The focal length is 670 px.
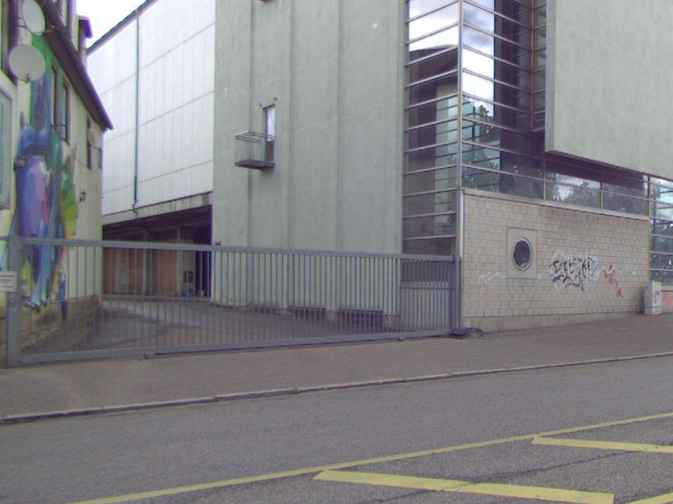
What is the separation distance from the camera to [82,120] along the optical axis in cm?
2272

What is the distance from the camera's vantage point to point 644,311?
2060cm

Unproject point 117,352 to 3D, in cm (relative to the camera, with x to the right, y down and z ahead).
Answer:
(-379, 174, 1281)

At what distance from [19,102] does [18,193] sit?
169cm

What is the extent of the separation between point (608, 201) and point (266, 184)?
12.3m

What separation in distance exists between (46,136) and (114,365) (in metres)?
7.74

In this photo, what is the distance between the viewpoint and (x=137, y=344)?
12.6 m

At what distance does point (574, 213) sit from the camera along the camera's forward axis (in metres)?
20.3

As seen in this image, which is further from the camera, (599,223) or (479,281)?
(599,223)

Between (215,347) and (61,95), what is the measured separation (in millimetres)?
9566

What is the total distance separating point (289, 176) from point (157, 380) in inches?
586

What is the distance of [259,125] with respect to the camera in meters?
26.2

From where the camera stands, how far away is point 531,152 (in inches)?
754

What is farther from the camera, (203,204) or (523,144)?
(203,204)

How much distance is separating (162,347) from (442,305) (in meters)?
7.48

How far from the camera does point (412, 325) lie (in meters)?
16.2

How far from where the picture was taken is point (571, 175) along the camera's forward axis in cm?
2049

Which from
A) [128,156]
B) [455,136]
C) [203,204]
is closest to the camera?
[455,136]

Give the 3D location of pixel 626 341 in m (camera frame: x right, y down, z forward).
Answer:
(6.39, 1.91, 13.97)

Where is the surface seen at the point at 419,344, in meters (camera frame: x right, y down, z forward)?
(1.74, 1.86, 13.88)

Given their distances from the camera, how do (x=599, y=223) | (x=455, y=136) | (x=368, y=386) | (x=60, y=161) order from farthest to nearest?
1. (x=599, y=223)
2. (x=60, y=161)
3. (x=455, y=136)
4. (x=368, y=386)

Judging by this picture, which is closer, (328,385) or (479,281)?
(328,385)

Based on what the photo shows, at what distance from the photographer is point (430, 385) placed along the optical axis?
9.22 meters
